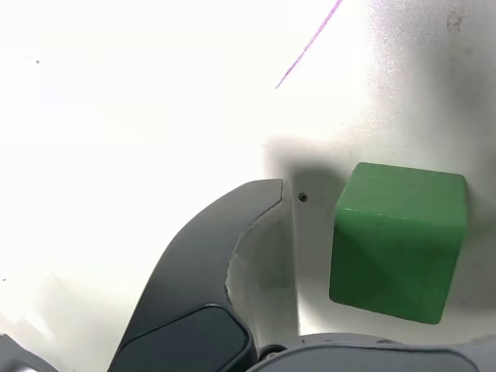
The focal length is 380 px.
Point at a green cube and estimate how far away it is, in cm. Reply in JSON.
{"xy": [401, 223], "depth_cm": 11.7}
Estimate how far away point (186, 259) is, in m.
0.088
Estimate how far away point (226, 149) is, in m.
0.172
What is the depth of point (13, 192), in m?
0.242
